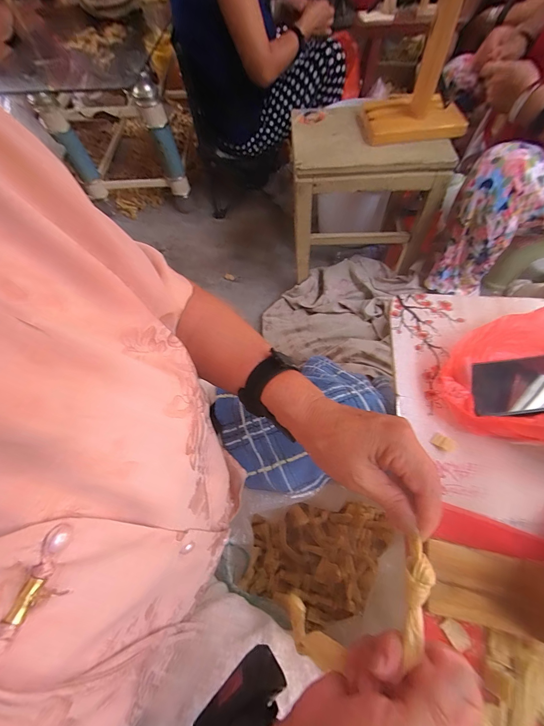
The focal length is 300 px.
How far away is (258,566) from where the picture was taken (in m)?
0.576

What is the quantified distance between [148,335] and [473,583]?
1.166 feet

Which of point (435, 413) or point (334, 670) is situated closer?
point (334, 670)

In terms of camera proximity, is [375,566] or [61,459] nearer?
[61,459]

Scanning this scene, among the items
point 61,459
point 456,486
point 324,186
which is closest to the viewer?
point 61,459

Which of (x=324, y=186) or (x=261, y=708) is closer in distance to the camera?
(x=261, y=708)

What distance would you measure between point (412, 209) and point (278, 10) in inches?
31.77

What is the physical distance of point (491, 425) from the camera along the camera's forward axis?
12.40 inches

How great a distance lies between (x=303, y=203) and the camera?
77.2 centimetres

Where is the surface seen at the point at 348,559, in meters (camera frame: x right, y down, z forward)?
(0.149, 0.381, 0.556)

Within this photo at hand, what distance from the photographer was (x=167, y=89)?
1723 mm

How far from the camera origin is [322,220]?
122.7 centimetres

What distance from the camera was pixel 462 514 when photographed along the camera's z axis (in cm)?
30.1

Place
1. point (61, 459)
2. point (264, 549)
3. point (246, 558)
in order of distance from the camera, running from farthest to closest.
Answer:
point (264, 549) > point (246, 558) > point (61, 459)

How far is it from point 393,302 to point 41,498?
458mm

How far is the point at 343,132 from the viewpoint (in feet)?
2.500

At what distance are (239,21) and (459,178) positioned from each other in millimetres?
1011

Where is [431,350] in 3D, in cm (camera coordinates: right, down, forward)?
(22.6, -1.5, 41.3)

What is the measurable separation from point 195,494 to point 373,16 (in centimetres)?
200.6

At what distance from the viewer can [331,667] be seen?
0.209 meters

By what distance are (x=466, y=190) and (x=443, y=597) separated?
82.9cm

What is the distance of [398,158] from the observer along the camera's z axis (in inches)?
27.05

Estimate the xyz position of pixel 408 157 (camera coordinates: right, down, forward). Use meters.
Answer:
(0.311, -0.457, 0.684)
